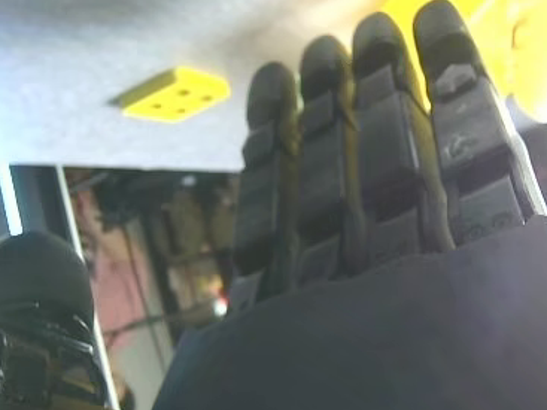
Query: closest to cam between pixel column 33, row 51 and pixel column 52, row 93?
A: pixel column 33, row 51
B: pixel column 52, row 93
Result: A
Query: closest to cam between pixel column 94, row 97 and pixel column 170, row 39?
A: pixel column 170, row 39
B: pixel column 94, row 97
Result: A
Query: closest to cam between pixel column 35, row 38 and pixel column 170, row 100?
A: pixel column 35, row 38
B: pixel column 170, row 100
Result: A
